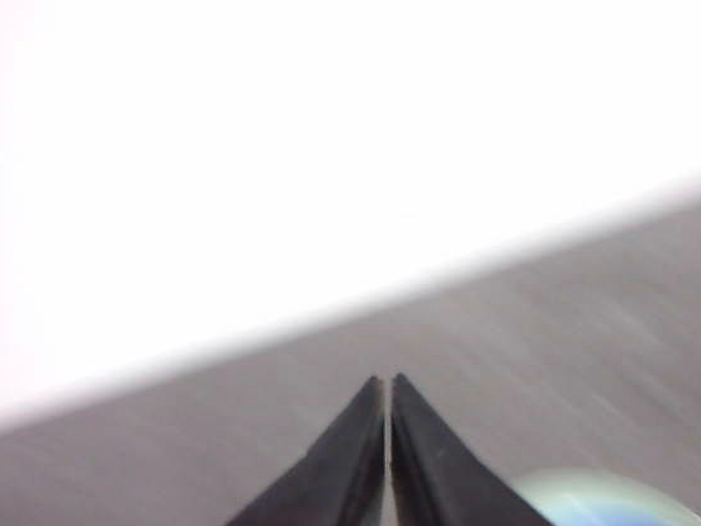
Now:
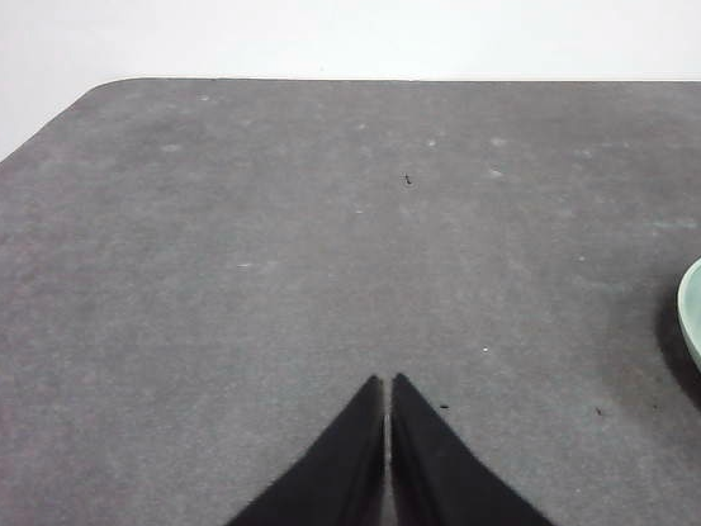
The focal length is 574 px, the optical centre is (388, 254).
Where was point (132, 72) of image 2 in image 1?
out of view
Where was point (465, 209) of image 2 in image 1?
hidden
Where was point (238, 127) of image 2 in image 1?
[52, 476]
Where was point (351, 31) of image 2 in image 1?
[142, 327]
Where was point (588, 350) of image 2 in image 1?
out of view
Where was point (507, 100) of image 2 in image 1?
[298, 348]
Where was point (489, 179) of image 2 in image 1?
hidden
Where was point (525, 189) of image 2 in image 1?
hidden
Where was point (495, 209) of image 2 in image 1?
hidden
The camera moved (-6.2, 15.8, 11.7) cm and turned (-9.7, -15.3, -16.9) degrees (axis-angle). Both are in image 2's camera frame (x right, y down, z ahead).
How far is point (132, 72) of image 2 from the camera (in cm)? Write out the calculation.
Match in image 1: out of view, so can't triangulate
Depth ≈ 67.9 cm
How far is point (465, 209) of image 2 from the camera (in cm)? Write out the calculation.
Match in image 1: hidden, so can't triangulate
Depth ≈ 43.5 cm
